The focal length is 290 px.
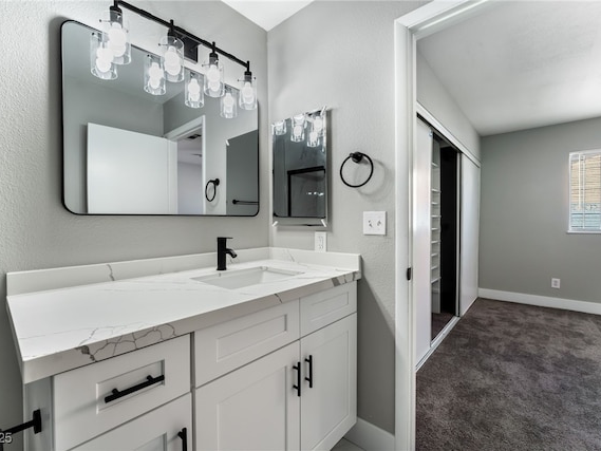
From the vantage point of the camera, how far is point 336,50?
161 centimetres

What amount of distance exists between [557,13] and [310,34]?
150cm

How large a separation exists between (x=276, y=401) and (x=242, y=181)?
1.21 m

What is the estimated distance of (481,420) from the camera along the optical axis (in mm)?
1729

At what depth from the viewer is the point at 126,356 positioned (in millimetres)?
673

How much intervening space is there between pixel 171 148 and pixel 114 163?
0.27 metres

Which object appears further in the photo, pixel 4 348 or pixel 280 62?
pixel 280 62

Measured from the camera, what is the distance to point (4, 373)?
988 mm

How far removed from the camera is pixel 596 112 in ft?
11.5

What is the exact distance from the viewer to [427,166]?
2462mm

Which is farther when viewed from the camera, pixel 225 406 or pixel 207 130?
pixel 207 130

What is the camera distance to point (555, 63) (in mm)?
2397

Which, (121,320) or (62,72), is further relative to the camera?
(62,72)

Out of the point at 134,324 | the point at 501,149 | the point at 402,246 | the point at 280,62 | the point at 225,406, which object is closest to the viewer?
the point at 134,324

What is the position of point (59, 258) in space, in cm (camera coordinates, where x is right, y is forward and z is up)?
(-94, 111, -13)

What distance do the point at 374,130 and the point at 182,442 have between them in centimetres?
144

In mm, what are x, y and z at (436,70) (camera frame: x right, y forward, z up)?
(1121, 2467, 1284)

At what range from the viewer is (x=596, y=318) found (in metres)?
3.54

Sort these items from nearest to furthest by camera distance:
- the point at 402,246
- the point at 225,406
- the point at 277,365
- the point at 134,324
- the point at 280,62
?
1. the point at 134,324
2. the point at 225,406
3. the point at 277,365
4. the point at 402,246
5. the point at 280,62

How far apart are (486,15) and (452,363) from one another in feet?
8.06

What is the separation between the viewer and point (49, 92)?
3.59 ft

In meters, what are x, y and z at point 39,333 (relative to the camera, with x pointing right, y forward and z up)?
(-0.62, 0.67, -0.25)

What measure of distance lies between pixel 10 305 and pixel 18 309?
0.08 m
